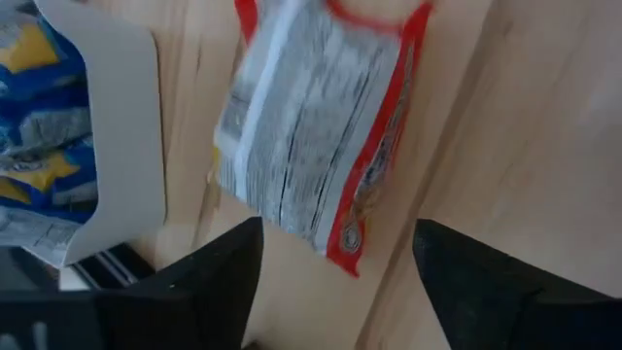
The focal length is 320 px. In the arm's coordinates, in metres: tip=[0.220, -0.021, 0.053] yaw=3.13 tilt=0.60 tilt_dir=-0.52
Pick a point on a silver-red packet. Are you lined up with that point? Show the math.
Silver-red packet: at (311, 126)
Where the gripper would land, going straight down: (396, 207)
Error right in the image ≈ -0.025 m
Error up in the image ≈ 0.040 m
Image right, in the arm's axes = (cos(yaw), sin(yaw)) = (cos(3.13), sin(3.13)) = (-1.000, 0.012)
Image up, in the arm's axes = (-sin(yaw), cos(yaw)) = (-0.012, -1.000)
Move = error right × image right + error up × image up = -0.025 × (-1.000, 0.012) + 0.040 × (-0.012, -1.000) = (0.025, -0.040) m
Target = tip + move = (0.220, -0.021) + (0.025, -0.040) = (0.245, -0.061) m
Distance to move = √(0.025² + (-0.040)²) = 0.047 m
Lined up (within 0.02 m)? 0.047 ≥ 0.02, so no
